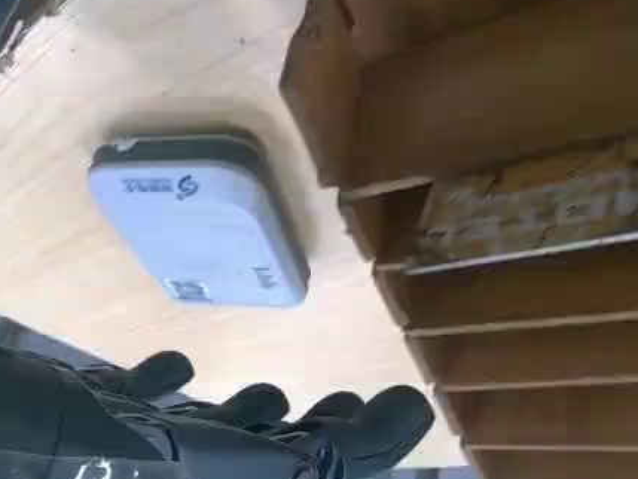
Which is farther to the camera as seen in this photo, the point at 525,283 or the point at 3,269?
the point at 3,269

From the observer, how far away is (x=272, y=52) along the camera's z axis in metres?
0.251

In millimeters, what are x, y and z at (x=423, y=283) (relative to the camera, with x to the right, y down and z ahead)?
(33, 14, 212)

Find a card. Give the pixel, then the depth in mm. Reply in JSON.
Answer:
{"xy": [556, 198], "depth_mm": 139}

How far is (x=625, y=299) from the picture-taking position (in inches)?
6.94

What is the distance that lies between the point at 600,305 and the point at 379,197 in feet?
0.219

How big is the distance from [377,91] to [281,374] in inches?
16.17

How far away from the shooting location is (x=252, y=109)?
0.279 m

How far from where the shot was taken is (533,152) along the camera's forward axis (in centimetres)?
15.5

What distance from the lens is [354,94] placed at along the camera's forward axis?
0.201 metres

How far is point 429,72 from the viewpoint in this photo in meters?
0.192

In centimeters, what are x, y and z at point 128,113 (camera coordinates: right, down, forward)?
(-8.9, -5.8, 29.3)

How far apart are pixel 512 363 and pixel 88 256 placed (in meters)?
0.296

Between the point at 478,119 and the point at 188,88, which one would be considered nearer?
the point at 478,119

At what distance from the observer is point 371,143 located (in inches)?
7.34

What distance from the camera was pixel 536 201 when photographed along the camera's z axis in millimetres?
141

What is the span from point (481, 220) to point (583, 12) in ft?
0.230

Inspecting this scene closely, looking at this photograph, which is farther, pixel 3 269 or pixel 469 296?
pixel 3 269
